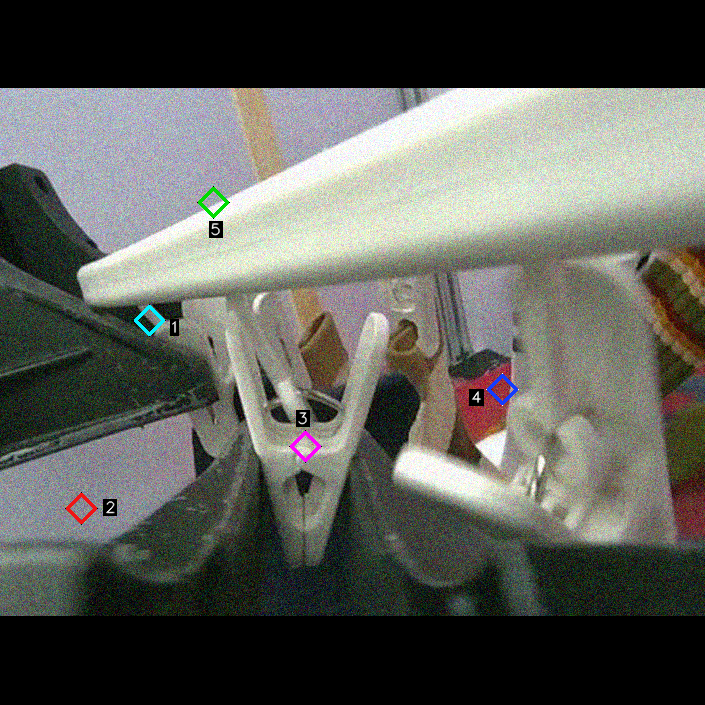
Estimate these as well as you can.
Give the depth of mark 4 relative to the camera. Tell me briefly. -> That's 0.63 metres.
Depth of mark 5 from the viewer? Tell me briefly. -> About 0.79 metres.
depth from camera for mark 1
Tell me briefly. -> Close to 0.22 metres.
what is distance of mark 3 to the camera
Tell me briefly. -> Its depth is about 0.12 metres.
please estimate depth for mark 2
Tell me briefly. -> Looks like 0.81 metres.
